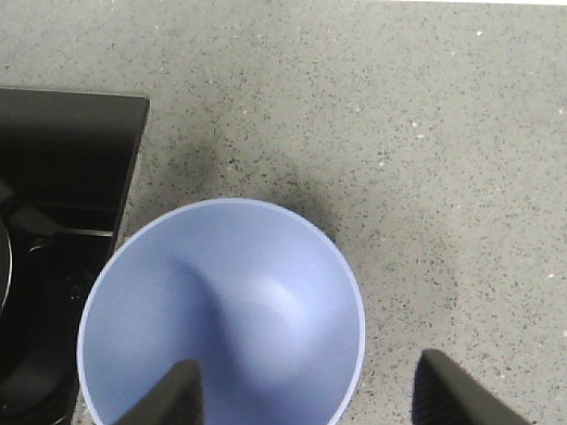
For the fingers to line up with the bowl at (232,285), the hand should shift 48 millimetres left.
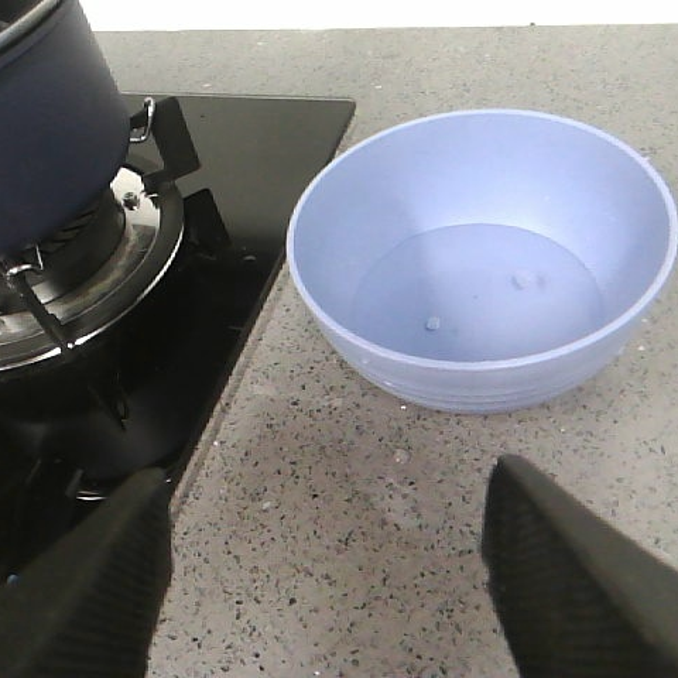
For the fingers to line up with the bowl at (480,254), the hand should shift 77 millimetres right.
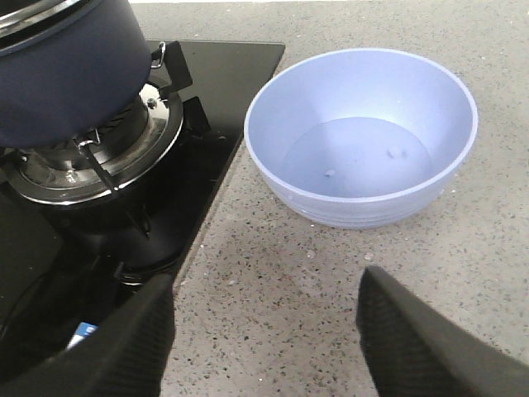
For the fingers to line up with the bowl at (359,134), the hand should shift 79 millimetres right.
